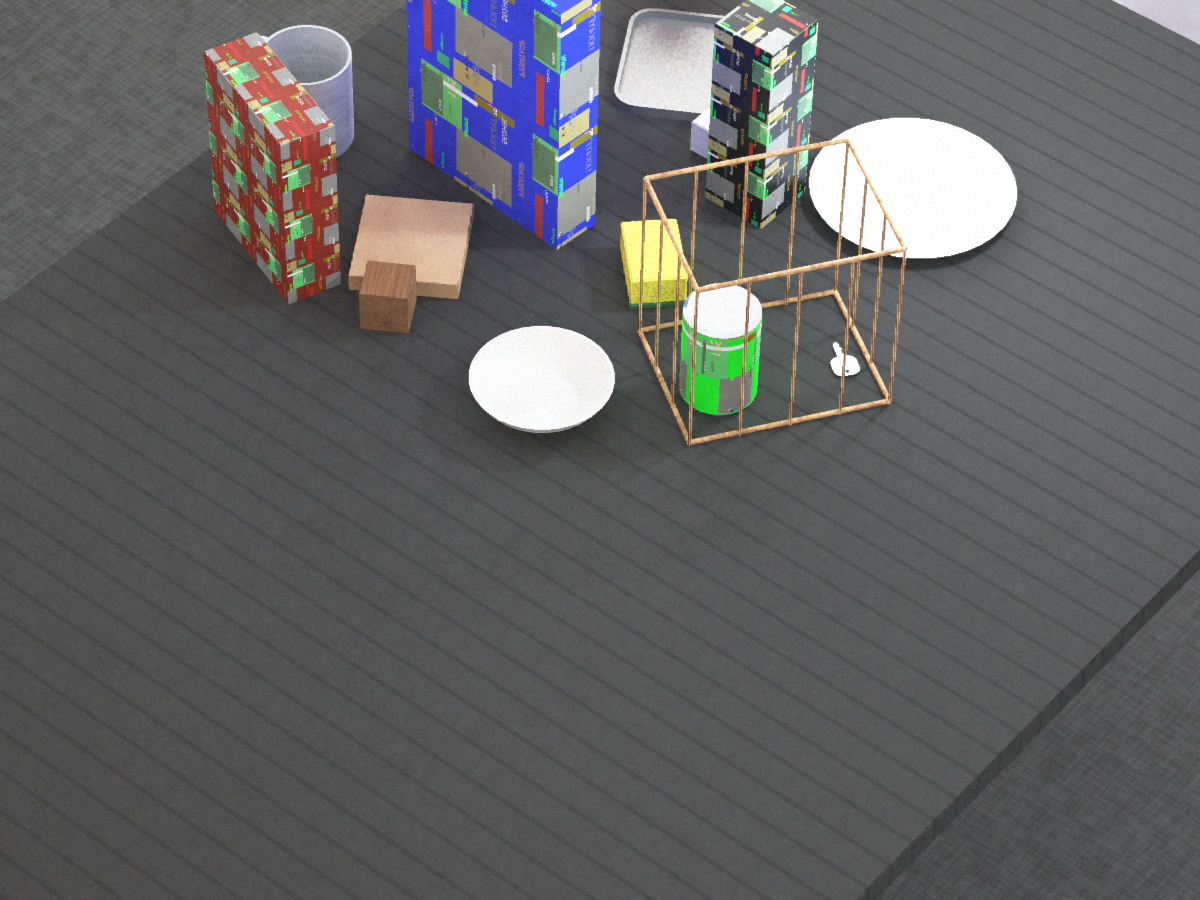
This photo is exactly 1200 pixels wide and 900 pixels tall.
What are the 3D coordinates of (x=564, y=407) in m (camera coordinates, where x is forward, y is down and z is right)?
(3.775, -0.040, -0.034)

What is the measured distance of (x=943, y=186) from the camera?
4.001 m

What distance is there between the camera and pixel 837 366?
382.1 cm

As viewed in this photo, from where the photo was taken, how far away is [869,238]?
12.902ft

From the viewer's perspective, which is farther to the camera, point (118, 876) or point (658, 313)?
point (658, 313)

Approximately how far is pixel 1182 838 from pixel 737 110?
1078 millimetres

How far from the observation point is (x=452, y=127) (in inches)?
155.53

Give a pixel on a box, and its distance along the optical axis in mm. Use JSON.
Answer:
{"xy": [760, 106], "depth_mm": 3849}

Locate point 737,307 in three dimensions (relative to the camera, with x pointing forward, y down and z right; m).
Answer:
(3.721, -0.133, 0.128)

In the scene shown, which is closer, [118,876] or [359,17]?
[118,876]

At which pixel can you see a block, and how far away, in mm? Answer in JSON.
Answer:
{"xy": [387, 296], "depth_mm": 3813}

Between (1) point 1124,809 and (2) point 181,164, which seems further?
(2) point 181,164

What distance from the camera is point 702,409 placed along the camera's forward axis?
3771 millimetres

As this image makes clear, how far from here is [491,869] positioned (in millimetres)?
3397

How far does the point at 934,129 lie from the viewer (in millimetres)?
4044

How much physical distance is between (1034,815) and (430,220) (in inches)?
41.44

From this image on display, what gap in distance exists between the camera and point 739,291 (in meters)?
3.736

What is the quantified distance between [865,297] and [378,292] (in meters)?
0.477

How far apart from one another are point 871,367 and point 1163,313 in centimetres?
30.2
